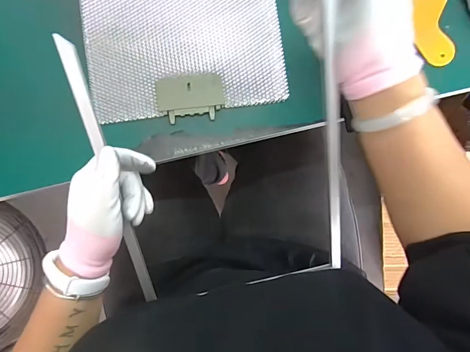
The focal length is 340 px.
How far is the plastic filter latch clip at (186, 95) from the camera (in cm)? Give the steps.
Edge pixels: (155, 98), (225, 98)
Real size ~ 9.1 cm
Size in the image = 225 - 155 = 70 px
Distance from the camera = focal length * real size / size in the image = 340 * 9.1 / 70 = 44.2 cm
